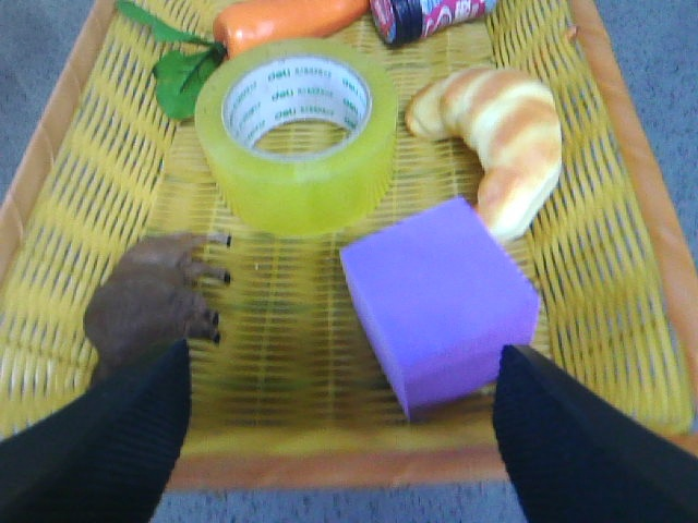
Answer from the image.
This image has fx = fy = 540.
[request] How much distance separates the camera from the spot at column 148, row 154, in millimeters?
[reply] 318 mm
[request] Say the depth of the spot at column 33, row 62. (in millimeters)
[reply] 398 mm
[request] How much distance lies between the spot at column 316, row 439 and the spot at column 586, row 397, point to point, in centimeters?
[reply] 12.3 cm
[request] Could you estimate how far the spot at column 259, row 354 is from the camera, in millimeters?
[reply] 260 mm
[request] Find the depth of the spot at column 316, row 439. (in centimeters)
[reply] 19.5 cm
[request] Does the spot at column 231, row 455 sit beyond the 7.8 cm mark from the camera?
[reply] yes
